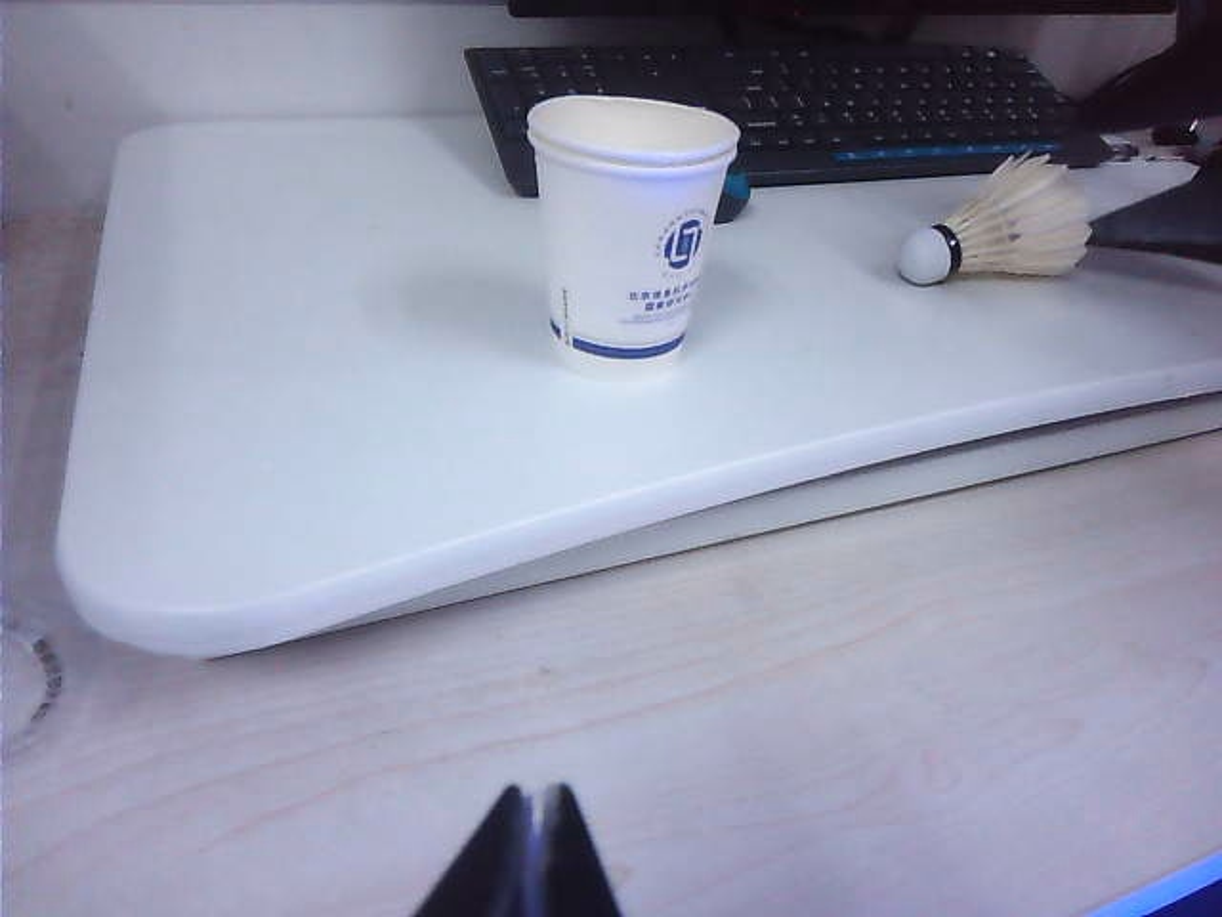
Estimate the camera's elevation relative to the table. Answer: Approx. 17 cm
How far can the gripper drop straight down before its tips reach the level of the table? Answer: Approx. 9 cm
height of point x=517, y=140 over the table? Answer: Approx. 2 cm
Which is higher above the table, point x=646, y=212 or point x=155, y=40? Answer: Point x=646, y=212
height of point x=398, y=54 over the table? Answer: Approx. 3 cm
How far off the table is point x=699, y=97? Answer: Approx. 3 cm
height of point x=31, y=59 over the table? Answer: Approx. 3 cm
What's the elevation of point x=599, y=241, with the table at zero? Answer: Approx. 6 cm
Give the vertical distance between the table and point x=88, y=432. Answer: Approx. 0 cm
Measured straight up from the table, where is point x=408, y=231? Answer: Approx. 0 cm
